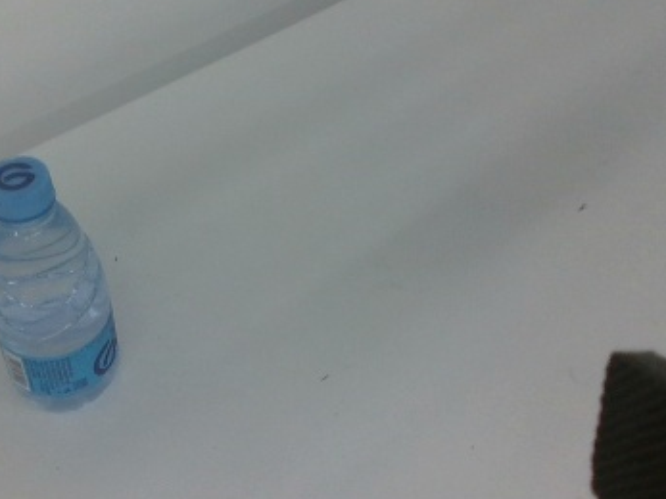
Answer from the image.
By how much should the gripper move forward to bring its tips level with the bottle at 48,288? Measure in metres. ~0.287m
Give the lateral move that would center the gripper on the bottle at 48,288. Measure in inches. Left by 3.5in
